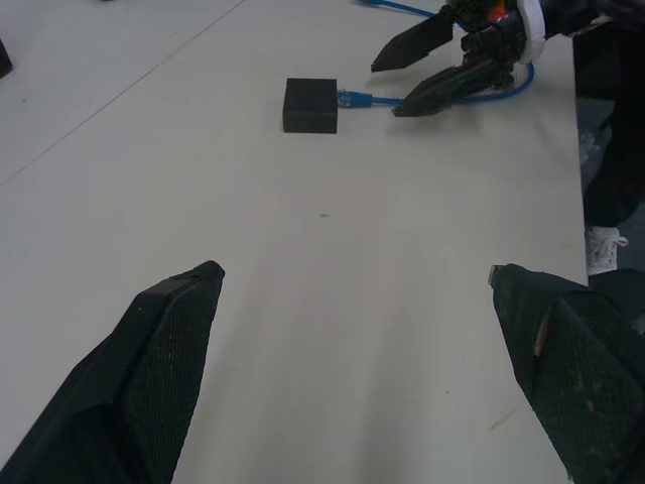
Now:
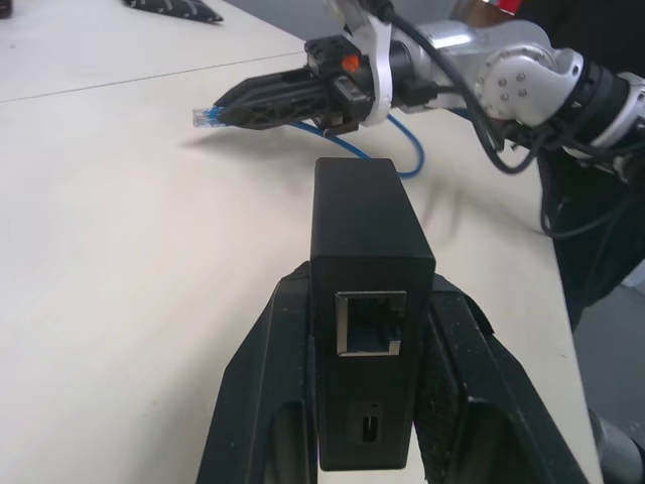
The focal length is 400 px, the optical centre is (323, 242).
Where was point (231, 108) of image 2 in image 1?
moved
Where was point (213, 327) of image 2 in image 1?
[246, 295]
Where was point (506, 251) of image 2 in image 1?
[526, 139]
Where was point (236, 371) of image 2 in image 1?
on the gripper
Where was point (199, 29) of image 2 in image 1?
out of view
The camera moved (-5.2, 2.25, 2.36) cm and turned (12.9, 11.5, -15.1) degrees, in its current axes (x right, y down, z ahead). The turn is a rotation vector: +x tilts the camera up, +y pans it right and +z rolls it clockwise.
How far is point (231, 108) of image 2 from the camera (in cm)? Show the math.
Match in image 1: it moved, so can't triangulate
Depth by eye ≈ 27.5 cm
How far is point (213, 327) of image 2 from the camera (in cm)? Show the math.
Match in image 1: (246, 295)
Lens distortion: small
Corrected for the turn = (246, 295) rotated by (-12.9, -11.5, 15.1) degrees = (126, 361)
Parallax in x = 126 - 213 = -87 px
Pixels from centre = 126 - 323 = -197 px
Depth = (focal length · move right - pixels from centre · move ahead) / parallax = (400 · (-5.2) - (-197) · 2.36) / (-87) = (-2080 - (-464.92)) / (-87) = -1615.08 / (-87) = 18.6 cm
